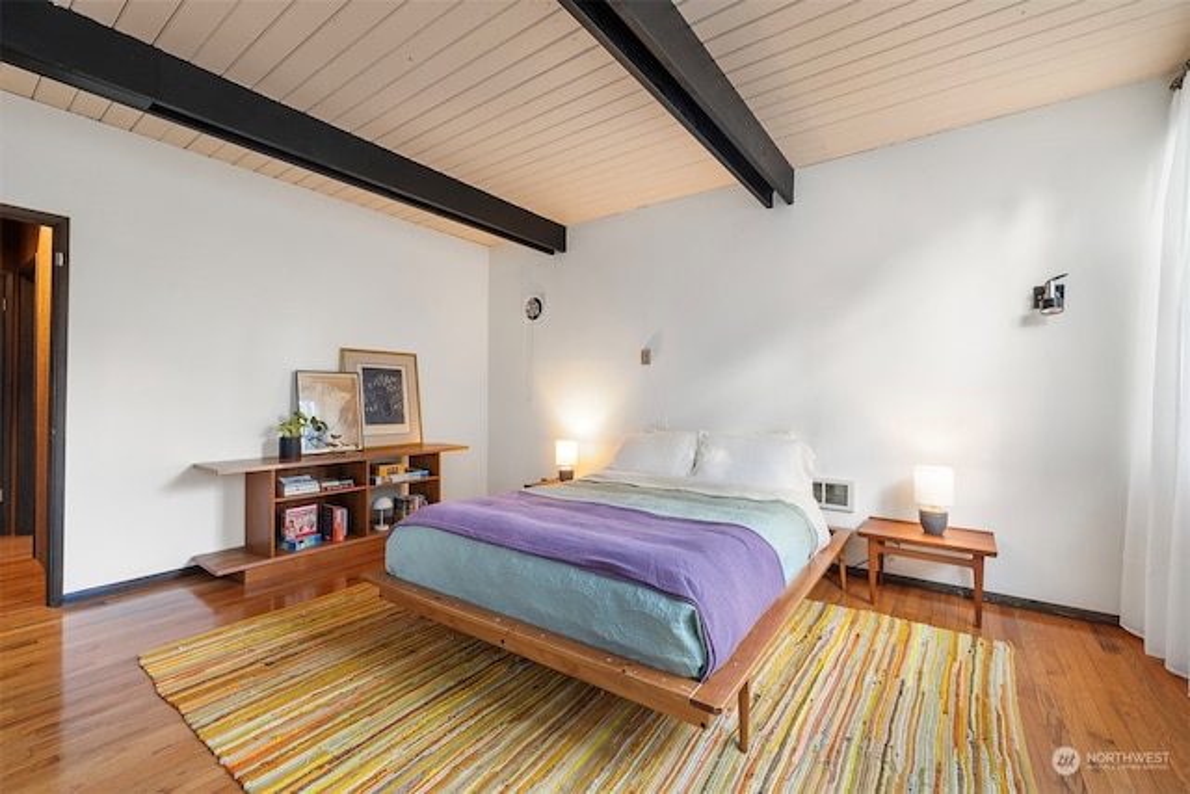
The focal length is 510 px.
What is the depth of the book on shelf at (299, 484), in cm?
337.4
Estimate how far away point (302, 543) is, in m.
3.361
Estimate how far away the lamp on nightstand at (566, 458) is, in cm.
430.9
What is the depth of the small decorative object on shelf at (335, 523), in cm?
355.9
